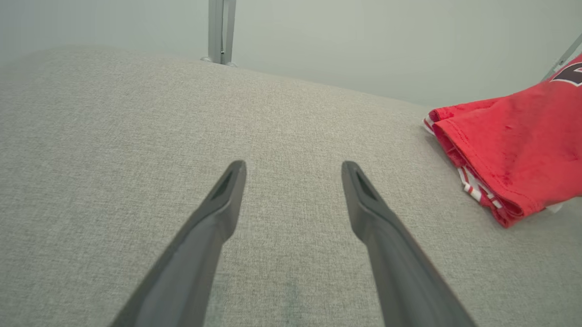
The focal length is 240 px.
Estimate, in the real 3D scene, the distance from the point at (515, 82) to the grey metal post near (220, 25). [centimeters] Round it. Answer in a sentence. My estimate is 86 centimeters.
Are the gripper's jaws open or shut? Open, holding nothing
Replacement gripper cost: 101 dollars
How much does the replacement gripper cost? The replacement gripper costs 101 dollars.
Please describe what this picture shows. A gripper with two dark fingers points at a plain, textured grey surface, with a red cloth item with white trim lying at the right and a pale wall behind.
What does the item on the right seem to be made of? It seems to be made of soft fabric.
Of the point at (503, 324) and the grey metal post near (220, 25), which is a longer way from the camera? Answer in a sentence. My answer is the grey metal post near (220, 25).
